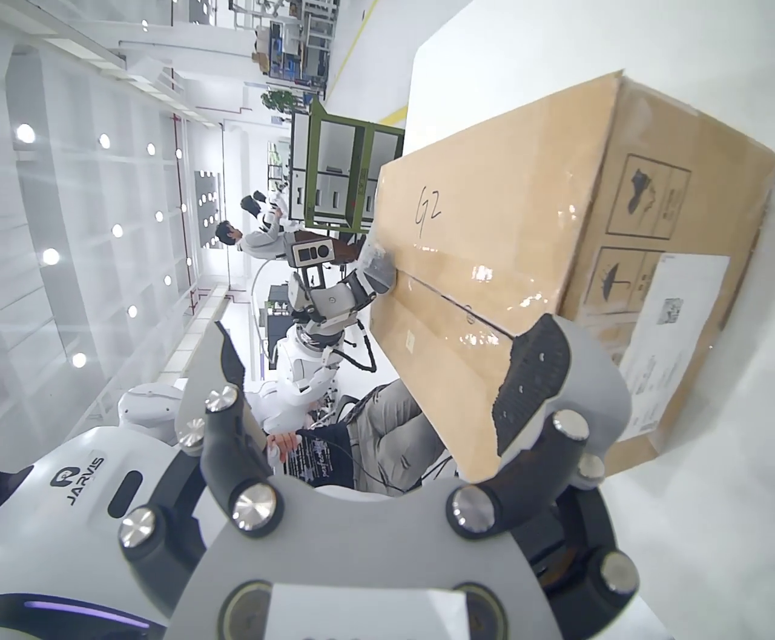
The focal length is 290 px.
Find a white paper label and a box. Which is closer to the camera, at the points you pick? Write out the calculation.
White paper label: at (303, 612), depth ≈ 4.1 cm
Box: at (606, 205), depth ≈ 11.5 cm
Comparison: 4.1 < 11.5
Closer: white paper label
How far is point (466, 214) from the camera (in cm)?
19.8
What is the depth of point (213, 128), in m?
5.910
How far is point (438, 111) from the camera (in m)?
0.555
